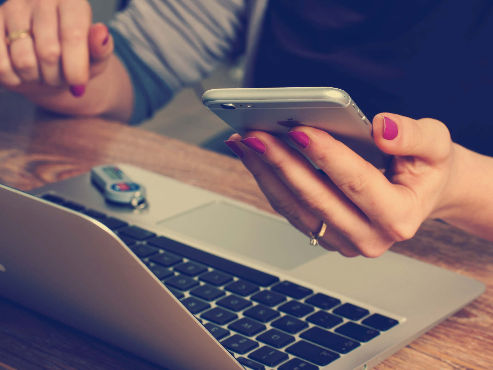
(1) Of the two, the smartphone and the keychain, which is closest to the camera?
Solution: The smartphone
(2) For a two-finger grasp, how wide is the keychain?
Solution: 0.9 inches
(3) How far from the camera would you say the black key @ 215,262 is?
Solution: 17.4 inches
